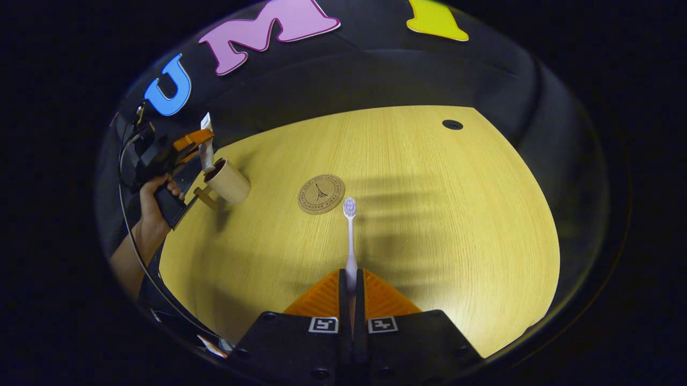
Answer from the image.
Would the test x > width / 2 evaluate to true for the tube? No.
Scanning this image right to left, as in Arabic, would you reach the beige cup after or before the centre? After.
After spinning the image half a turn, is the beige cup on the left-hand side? No.
